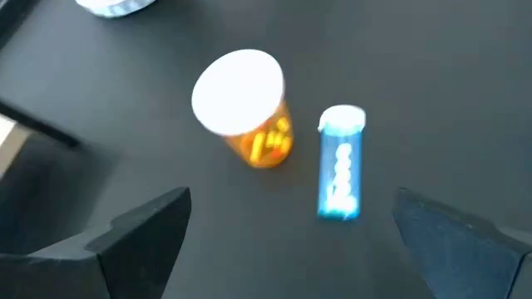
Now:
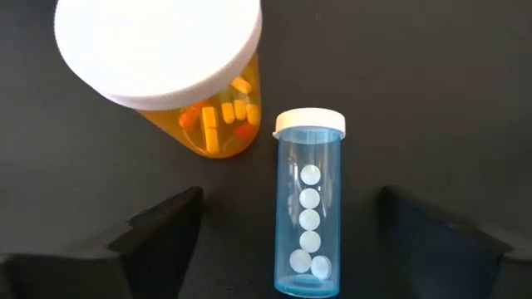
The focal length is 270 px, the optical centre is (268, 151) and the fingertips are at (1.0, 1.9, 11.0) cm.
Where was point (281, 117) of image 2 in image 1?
[324, 115]
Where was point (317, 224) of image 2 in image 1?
[349, 178]
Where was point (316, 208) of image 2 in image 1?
[349, 168]
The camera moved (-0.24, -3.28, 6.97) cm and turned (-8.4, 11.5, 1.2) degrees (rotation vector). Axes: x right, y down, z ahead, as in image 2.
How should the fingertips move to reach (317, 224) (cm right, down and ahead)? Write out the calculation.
In image 1: (349, 178)
Lens distortion: small
Corrected for the turn = (349, 178) rotated by (8.4, -11.5, -1.2) degrees = (292, 137)
Parallax in y = 137 - 224 = -87 px
Pixels from centre = 137 - 151 = -14 px
Depth = (focal length × move down - pixels from centre × move ahead) / parallax = (270 × (-3.28) - (-14) × 6.97) / (-87) = (-885.6 - (-97.58)) / (-87) = -788.02 / (-87) = 9.1 cm
Right of the camera = (x - centre x) × depth / focal length = (317 - 268) × 9.1 / 270 = 1.7 cm
Down from the camera = (y - centre y) × depth / focal length = (224 - 151) × 9.1 / 270 = 2.5 cm
From the fingertips = (right, down, depth) - fingertips = (1.7, 2.5, 9.1) - (1.0, 1.9, 11.0) = (0.7, 0.6, -1.9) cm
Would closing now pinch that exact spot? yes
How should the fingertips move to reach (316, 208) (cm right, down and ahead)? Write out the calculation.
In image 1: (349, 168)
Lens distortion: small
Corrected for the turn = (349, 168) rotated by (8.4, -11.5, -1.2) degrees = (292, 127)
Parallax in y = 127 - 208 = -81 px
Pixels from centre = 127 - 151 = -24 px
Depth = (focal length × move down - pixels from centre × move ahead) / parallax = (270 × (-3.28) - (-24) × 6.97) / (-81) = (-885.6 - (-167.28)) / (-81) = -718.32 / (-81) = 8.9 cm
Right of the camera = (x - centre x) × depth / focal length = (316 - 268) × 8.9 / 270 = 1.6 cm
Down from the camera = (y - centre y) × depth / focal length = (208 - 151) × 8.9 / 270 = 1.9 cm
From the fingertips = (right, down, depth) - fingertips = (1.6, 1.9, 8.9) - (1.0, 1.9, 11.0) = (0.6, 0.0, -2.1) cm
Would closing now pinch that exact spot? yes
